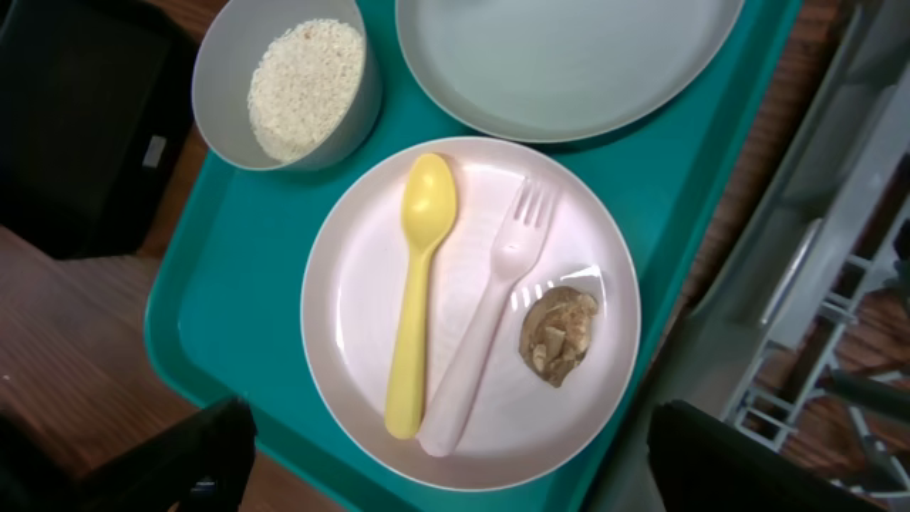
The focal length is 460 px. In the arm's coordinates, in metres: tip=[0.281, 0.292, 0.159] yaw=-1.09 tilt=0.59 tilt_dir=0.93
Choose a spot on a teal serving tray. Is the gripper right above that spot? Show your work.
Teal serving tray: at (222, 315)
Spot straight below the gripper: (531, 349)
Offset right in the image ≈ -0.213 m
Offset up in the image ≈ 0.013 m
Image right, in the arm's axes = (cos(yaw), sin(yaw)) = (cos(-1.09), sin(-1.09)) = (0.462, -0.887)
Image up, in the arm's axes = (-sin(yaw), cos(yaw)) = (0.887, 0.462)
Move = offset right * image right + offset up * image up = -0.213 * (0.462, -0.887) + 0.013 * (0.887, 0.462) = (-0.087, 0.195) m
New position = tip + move = (0.281, 0.292) + (-0.087, 0.195) = (0.194, 0.487) m
Distance to move = sqrt((-0.087)^2 + 0.195^2) = 0.214 m
Lined up (within 0.02 m)? 0.214 >= 0.02, so no
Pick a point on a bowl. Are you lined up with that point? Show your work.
Bowl: at (250, 23)
Spot straight below the gripper: (531, 349)
Offset right in the image ≈ -0.173 m
Offset up in the image ≈ 0.198 m
Image right, in the arm's axes = (cos(yaw), sin(yaw)) = (cos(-1.09), sin(-1.09)) = (0.462, -0.887)
Image up, in the arm's axes = (-sin(yaw), cos(yaw)) = (0.887, 0.462)
Move = offset right * image right + offset up * image up = -0.173 * (0.462, -0.887) + 0.198 * (0.887, 0.462) = (0.096, 0.245) m
New position = tip + move = (0.281, 0.292) + (0.096, 0.245) = (0.377, 0.537) m
Distance to move = sqrt(0.096^2 + 0.245^2) = 0.263 m
Lined up (within 0.02 m)? 0.263 >= 0.02, so no
